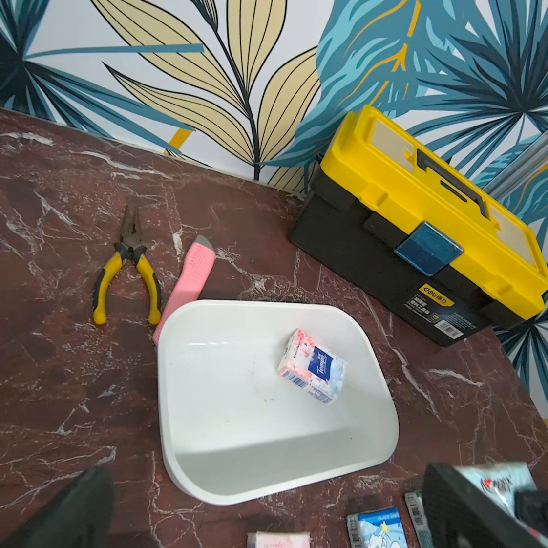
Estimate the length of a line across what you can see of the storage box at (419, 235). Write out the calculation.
Actual span ≈ 35.1 cm
Endpoints: (319, 166), (535, 315)
Apparent span = √((535 - 319)² + (315 - 166)²) = 262 px
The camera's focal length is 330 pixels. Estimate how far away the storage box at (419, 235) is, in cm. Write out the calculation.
Depth = focal length · actual span / apparent span = 330 · 35.1 / 262 = 44.2 cm
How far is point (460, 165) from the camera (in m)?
0.691
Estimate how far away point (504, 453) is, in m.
0.495
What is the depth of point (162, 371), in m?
0.266
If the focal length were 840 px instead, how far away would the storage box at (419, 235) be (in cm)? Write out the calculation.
Depth = focal length · actual span / apparent span = 840 · 35.1 / 262 = 112.5 cm
